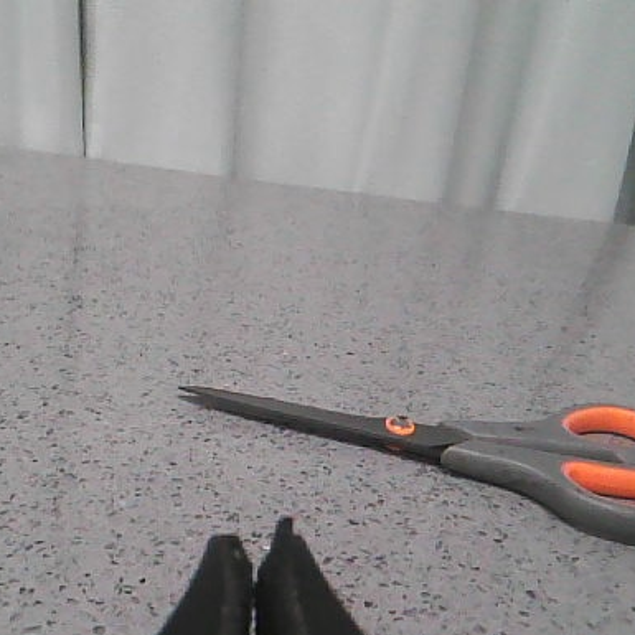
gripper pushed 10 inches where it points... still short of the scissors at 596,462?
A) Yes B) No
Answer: B)
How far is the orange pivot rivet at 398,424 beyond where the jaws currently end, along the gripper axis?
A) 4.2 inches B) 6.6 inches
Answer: B)
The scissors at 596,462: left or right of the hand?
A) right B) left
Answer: A)
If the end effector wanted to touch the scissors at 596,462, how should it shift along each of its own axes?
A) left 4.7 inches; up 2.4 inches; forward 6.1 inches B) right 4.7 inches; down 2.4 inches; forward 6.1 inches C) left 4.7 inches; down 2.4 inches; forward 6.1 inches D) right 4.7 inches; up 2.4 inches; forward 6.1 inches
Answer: B)
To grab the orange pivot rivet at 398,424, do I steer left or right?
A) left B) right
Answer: B)
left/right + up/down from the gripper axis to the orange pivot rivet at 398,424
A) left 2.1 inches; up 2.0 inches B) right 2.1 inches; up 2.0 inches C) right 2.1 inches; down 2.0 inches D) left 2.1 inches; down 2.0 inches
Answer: C)
